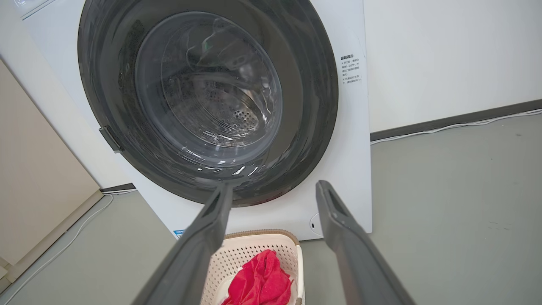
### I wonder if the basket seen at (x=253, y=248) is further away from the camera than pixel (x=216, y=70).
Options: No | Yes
Yes

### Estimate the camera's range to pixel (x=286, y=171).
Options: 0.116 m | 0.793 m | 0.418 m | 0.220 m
0.418 m

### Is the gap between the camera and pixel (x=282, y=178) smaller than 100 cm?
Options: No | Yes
Yes

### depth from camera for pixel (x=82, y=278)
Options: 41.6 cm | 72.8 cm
72.8 cm

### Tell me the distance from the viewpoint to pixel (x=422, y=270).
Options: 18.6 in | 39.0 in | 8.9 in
18.6 in

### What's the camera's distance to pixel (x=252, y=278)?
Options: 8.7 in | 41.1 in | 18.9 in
18.9 in

